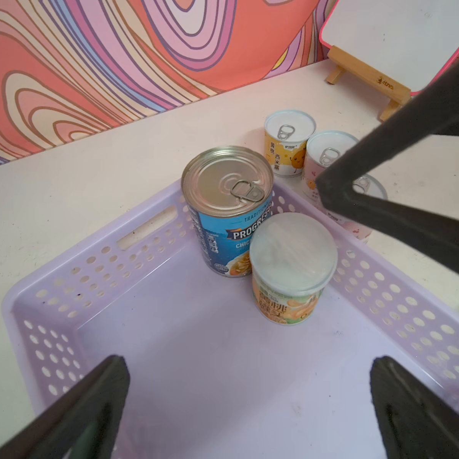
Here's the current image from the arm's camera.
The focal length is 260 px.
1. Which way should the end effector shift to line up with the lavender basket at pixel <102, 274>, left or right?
left
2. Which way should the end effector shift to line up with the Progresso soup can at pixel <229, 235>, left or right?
left
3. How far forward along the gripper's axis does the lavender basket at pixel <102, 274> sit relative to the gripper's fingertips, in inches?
5.6 inches
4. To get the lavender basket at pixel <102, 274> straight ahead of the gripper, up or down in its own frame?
down
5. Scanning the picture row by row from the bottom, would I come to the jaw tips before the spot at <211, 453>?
no
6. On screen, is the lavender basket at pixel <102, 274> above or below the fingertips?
above
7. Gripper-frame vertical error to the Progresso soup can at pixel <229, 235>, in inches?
0.9 inches down
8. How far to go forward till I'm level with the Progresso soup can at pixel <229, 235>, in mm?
141 millimetres
